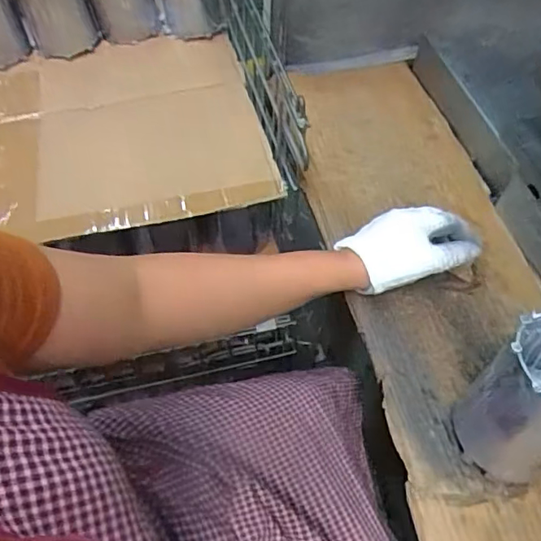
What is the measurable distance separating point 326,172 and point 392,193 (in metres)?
0.080

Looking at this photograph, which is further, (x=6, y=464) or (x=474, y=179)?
(x=474, y=179)

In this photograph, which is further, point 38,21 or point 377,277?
point 38,21

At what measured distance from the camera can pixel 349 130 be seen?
68.9 cm

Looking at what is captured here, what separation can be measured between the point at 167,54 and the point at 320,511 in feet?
2.126

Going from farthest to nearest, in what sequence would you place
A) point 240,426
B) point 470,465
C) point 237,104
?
point 237,104 > point 240,426 > point 470,465

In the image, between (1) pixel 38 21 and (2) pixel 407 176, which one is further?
(1) pixel 38 21

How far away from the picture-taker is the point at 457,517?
43.4cm

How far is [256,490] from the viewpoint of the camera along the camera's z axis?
1.830ft

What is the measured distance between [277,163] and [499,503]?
0.440 meters

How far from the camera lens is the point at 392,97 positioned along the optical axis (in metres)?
0.718

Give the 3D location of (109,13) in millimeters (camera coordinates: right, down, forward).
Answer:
(-226, -360, 760)

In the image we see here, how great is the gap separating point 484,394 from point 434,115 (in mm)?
407

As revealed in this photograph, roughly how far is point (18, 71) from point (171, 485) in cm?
57.2

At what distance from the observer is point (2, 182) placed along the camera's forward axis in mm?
660

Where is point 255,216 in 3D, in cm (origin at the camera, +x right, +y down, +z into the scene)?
(-1.8, -6.7, 67.7)

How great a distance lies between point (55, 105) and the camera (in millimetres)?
702

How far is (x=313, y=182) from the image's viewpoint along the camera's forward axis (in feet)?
2.035

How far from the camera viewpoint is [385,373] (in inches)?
19.79

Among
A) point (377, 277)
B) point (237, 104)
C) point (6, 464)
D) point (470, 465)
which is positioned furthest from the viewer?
point (237, 104)

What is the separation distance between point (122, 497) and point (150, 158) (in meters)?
0.424

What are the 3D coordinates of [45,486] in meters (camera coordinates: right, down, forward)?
(-0.121, 0.116, 0.286)

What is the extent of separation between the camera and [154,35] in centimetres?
79.8
